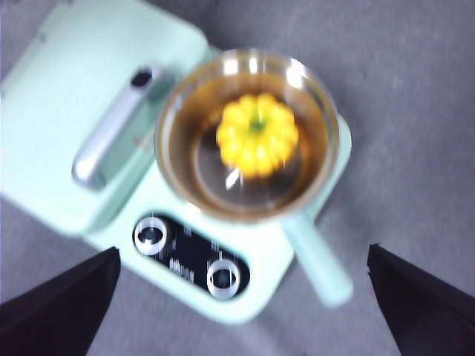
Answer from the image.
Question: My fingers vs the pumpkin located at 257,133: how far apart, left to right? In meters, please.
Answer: Right: 0.013 m.

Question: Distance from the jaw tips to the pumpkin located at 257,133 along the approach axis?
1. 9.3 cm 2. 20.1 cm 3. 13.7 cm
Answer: 2

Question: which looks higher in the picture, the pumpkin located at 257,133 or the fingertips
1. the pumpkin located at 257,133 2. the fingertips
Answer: 1

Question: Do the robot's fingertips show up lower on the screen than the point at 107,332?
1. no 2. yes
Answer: 1

